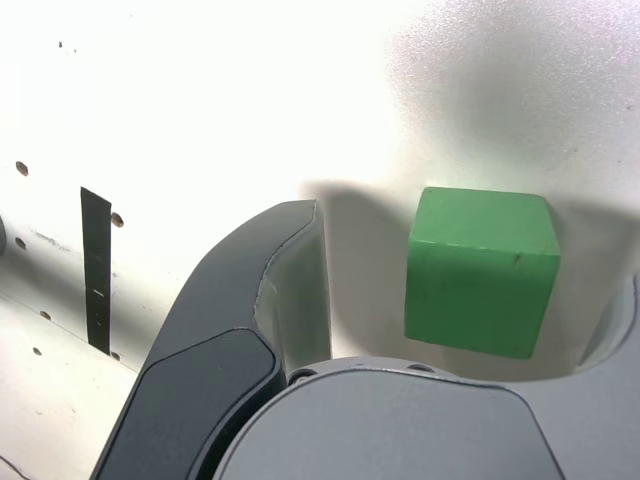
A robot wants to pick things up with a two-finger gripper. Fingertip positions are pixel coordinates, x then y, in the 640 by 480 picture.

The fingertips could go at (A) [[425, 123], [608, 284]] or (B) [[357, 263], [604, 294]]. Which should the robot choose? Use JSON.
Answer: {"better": "B", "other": "slips"}

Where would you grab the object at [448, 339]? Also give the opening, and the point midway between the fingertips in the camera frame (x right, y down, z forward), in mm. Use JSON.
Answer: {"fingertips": [[387, 242], [574, 260]], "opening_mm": 63, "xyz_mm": [57, 4, 141]}

